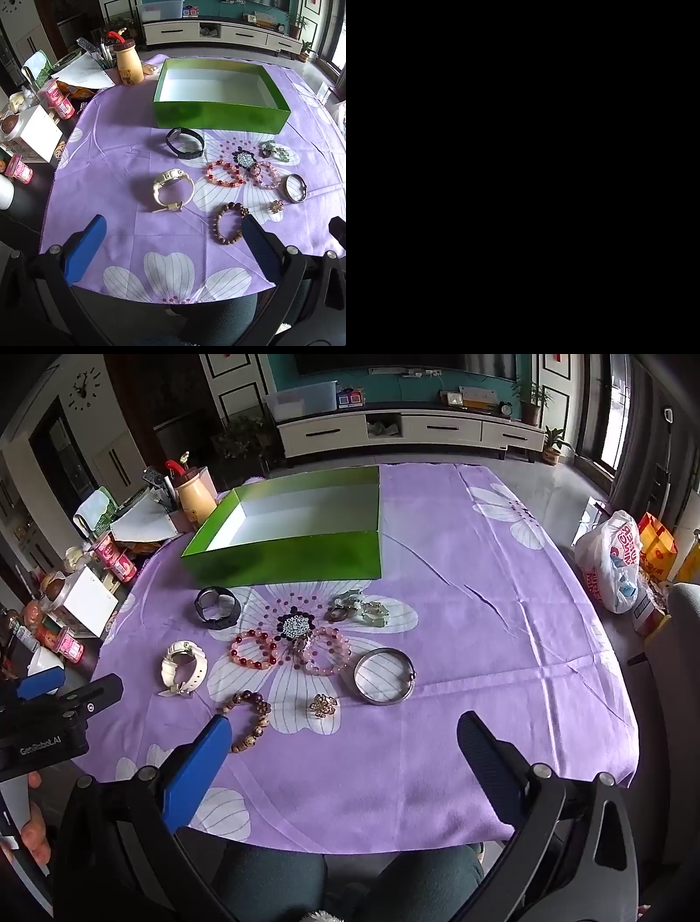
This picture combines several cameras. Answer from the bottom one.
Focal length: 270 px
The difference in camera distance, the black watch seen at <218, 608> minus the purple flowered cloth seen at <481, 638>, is 0.083 meters.
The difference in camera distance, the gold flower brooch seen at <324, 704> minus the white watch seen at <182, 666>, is -0.063 meters.
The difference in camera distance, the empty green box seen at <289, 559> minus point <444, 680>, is 0.066 meters.
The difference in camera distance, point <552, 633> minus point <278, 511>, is -0.214 meters.
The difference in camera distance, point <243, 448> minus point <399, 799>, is 1.339 meters.
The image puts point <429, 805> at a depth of 0.187 meters.
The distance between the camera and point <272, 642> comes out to 0.297 meters.
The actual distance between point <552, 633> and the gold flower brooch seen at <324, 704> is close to 0.273 meters.
